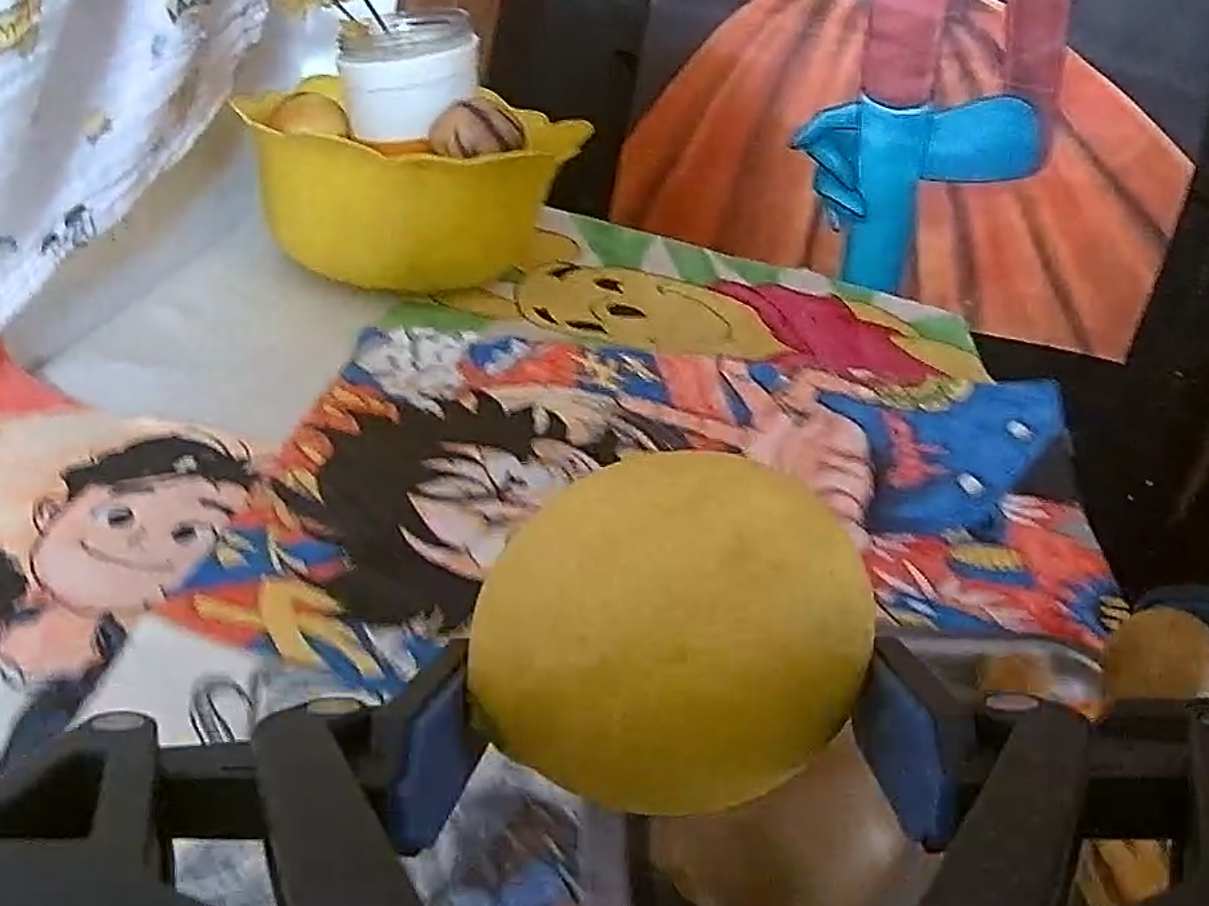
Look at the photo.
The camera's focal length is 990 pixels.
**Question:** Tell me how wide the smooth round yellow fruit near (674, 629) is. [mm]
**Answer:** about 51 mm

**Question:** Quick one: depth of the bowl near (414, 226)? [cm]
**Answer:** about 52.1 cm

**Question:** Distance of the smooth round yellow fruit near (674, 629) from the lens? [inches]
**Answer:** about 4.7 in

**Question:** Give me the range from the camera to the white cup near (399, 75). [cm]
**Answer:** about 50.7 cm

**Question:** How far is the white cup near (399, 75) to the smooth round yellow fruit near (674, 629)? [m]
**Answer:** about 0.466 m

